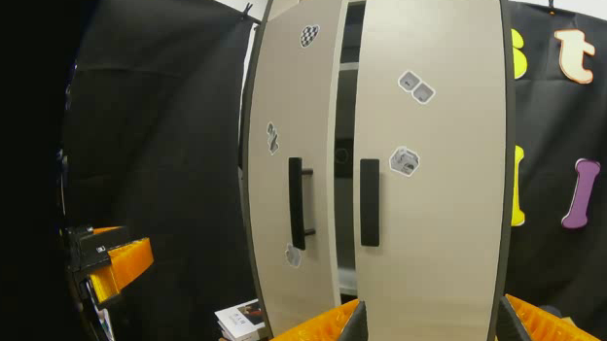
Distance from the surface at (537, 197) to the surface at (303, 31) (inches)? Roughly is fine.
37
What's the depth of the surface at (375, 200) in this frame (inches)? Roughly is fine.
16
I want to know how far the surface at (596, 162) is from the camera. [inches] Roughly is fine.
26
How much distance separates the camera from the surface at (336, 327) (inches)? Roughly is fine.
5
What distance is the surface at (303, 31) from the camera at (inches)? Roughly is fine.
19
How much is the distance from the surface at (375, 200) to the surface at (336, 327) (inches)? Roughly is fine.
12
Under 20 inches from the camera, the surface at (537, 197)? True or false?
false
